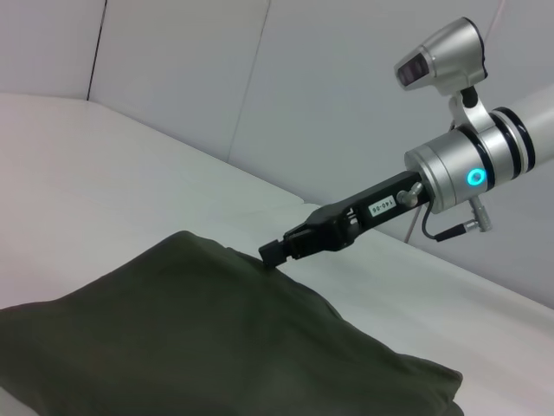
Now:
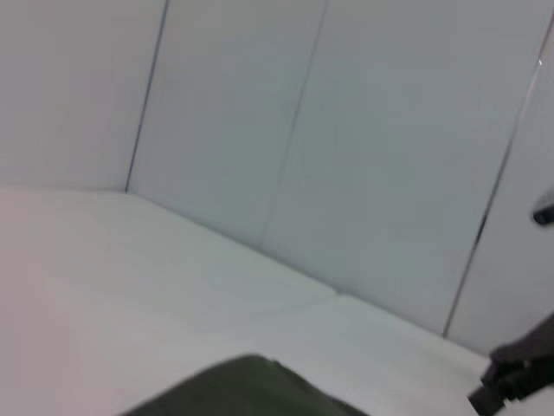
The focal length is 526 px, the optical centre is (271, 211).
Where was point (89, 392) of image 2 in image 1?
[45, 280]
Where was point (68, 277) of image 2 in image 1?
[24, 177]
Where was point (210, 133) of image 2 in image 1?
[175, 37]
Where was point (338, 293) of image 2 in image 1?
[305, 201]
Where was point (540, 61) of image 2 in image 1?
out of view
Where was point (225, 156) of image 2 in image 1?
[191, 61]
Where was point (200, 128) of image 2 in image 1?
[164, 31]
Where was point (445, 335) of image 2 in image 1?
[407, 242]
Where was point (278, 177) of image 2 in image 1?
[246, 84]
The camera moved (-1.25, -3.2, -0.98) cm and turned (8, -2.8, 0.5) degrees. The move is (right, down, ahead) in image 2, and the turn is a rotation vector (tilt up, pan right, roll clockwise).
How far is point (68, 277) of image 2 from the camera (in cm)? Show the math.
Match in image 1: (24, 177)
Lens distortion: small
With the camera's turn undone = (24, 177) rotated by (-8, 2.8, -0.5) degrees = (55, 253)
Parallax in y = 253 - 277 = -24 px
Pixels from centre = 253 - 211 = 42 px
Depth = (focal length * move down - pixels from centre * move ahead) / parallax = (526 * (-3.2) - 42 * (-0.98)) / (-24) = (-1683.2 - (-41.16)) / (-24) = -1642.04 / (-24) = 68.4 cm
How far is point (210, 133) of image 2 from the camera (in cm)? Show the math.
Match in image 1: (175, 37)
Lens distortion: small
With the camera's turn undone = (175, 37) rotated by (-8, 2.8, -0.5) degrees = (203, 117)
Parallax in y = 117 - 133 = -16 px
Pixels from centre = 117 - 211 = -94 px
Depth = (focal length * move down - pixels from centre * move ahead) / parallax = (526 * (-3.2) - (-94) * (-0.98)) / (-16) = (-1683.2 - 92.12) / (-16) = -1775.32 / (-16) = 111.0 cm
